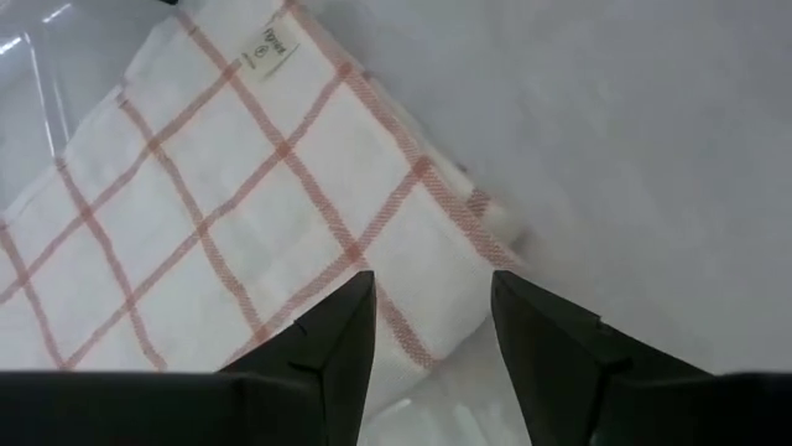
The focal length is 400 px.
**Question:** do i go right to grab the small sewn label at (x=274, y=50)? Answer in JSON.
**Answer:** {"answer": false}

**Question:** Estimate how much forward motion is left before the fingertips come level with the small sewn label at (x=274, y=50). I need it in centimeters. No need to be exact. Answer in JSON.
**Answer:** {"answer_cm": 13}

